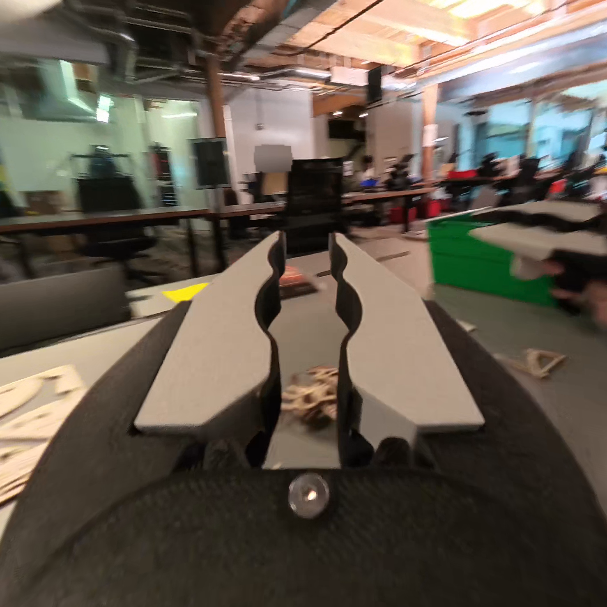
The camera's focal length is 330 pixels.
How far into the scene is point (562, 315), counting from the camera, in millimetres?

390 millimetres.

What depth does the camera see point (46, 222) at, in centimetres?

190.6 centimetres.

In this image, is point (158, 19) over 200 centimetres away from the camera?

Yes.

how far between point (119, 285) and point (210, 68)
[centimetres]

520.5 centimetres.

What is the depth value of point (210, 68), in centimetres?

441.7 centimetres.

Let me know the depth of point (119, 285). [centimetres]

54.9 centimetres.

